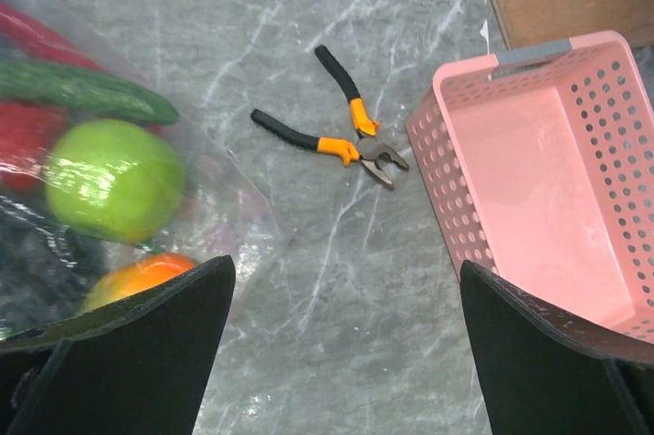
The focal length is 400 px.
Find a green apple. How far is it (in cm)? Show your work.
Position in the image: (114, 175)
Opposite edges: (88, 234), (139, 127)
Span in pixels = √((139 - 88)² + (234 - 127)²) = 119 px
Real span ≈ 7.3 cm
Depth = focal length · real span / span in pixels = 400 · 7.3 / 119 = 24.5 cm
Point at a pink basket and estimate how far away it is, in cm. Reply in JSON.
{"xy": [558, 201], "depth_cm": 41.7}
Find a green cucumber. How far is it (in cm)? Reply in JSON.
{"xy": [42, 82], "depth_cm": 24.2}
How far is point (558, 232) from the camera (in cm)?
41.2
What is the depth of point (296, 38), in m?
0.355
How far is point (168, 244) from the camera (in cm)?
30.5
